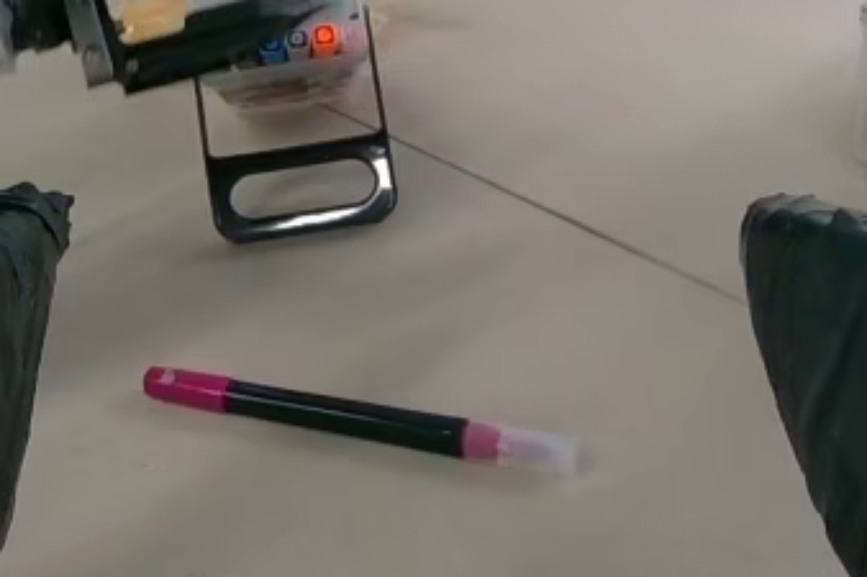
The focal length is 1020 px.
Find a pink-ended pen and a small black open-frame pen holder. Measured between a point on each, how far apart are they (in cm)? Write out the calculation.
Pink-ended pen: at (424, 432), depth ≈ 29.6 cm
Small black open-frame pen holder: at (224, 170), depth ≈ 41.6 cm
Gap across the image ≈ 9.9 cm
Depth gap = 41.6 - 29.6 = 12.0 cm
Distance = √(gap across the image² + depth gap²) = √(9.9² + 12.0²) = 15.6 cm
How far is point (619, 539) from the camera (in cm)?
25.7
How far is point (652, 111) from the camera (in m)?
0.452
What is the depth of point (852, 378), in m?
0.080
